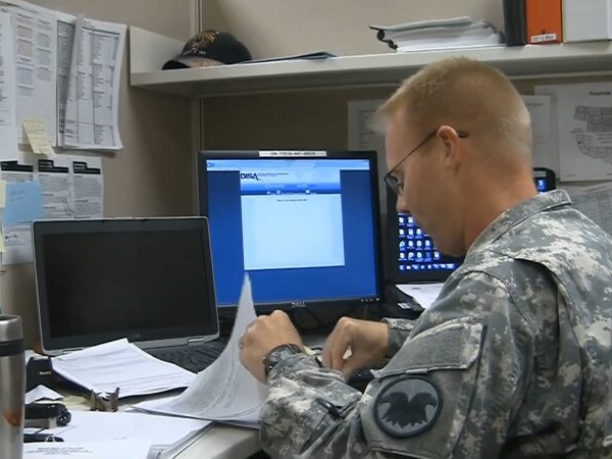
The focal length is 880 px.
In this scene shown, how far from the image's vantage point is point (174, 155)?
2.18m

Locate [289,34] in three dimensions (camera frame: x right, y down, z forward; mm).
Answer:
(-41, -478, 2152)

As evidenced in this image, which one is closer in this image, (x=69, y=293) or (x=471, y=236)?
(x=471, y=236)

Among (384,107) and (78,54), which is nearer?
(384,107)

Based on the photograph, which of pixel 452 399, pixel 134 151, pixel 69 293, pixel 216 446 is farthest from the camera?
pixel 134 151

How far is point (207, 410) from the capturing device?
4.05ft

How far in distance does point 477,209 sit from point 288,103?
111 centimetres

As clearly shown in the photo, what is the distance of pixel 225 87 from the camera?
218cm

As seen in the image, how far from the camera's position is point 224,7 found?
221cm

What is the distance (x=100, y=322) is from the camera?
1.66m

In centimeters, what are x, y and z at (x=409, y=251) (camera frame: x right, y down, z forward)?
(23, 5, 198)

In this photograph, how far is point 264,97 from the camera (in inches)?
86.7

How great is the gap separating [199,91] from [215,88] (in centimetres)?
5

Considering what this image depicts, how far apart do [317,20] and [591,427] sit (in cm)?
141

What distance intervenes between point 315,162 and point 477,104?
81 centimetres

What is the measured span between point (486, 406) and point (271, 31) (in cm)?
144

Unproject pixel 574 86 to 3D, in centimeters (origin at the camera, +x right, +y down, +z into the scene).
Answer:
(59, -32, 196)

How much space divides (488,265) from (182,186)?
4.33 feet

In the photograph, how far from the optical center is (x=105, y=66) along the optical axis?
74.4 inches

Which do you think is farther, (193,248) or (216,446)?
(193,248)

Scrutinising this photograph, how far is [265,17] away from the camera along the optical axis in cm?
217

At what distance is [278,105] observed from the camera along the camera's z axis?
86.3 inches

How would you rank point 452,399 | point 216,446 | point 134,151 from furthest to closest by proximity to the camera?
point 134,151
point 216,446
point 452,399
